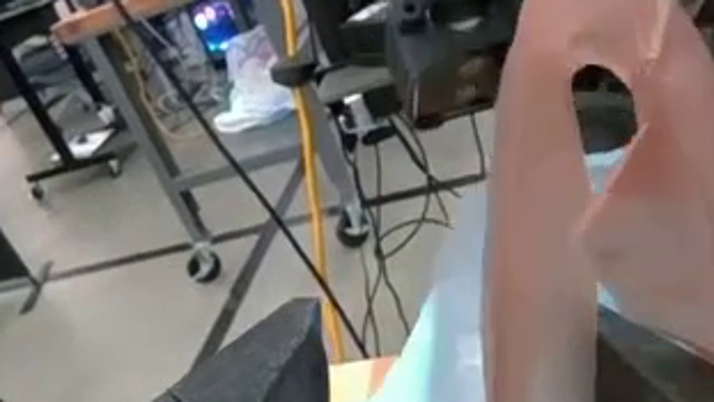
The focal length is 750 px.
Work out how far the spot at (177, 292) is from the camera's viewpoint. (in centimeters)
Roughly 274.2 cm.
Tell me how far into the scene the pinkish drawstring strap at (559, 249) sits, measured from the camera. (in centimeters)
That's 9.6 cm.
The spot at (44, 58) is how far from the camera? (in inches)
169.2 in.
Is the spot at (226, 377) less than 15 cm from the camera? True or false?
True.
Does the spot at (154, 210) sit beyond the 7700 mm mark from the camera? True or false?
False.
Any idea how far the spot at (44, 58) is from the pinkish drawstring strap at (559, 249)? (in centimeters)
They're about 464.3 cm apart.
